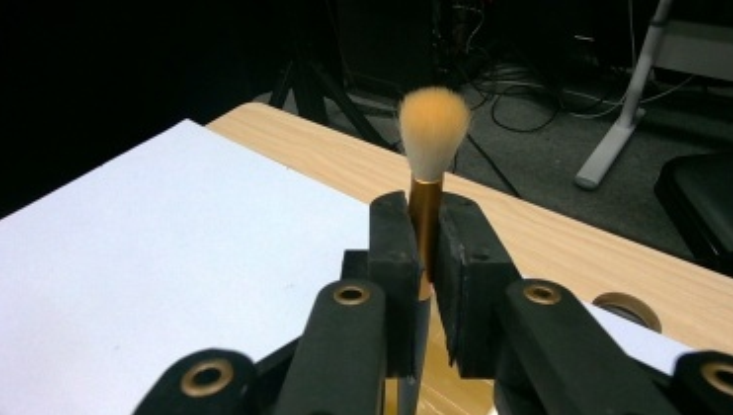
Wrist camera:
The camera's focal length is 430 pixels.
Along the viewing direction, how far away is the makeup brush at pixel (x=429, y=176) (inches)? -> The makeup brush at pixel (x=429, y=176) sits about 3.5 in away.
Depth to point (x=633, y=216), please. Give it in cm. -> Estimated at 117.9 cm.
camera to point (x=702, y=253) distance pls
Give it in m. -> I'd say 0.622 m.
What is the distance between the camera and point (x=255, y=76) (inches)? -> Roughly 56.0 in.
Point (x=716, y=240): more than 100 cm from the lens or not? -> No
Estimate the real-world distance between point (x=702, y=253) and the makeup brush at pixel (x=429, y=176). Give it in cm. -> Approximately 72.8 cm.
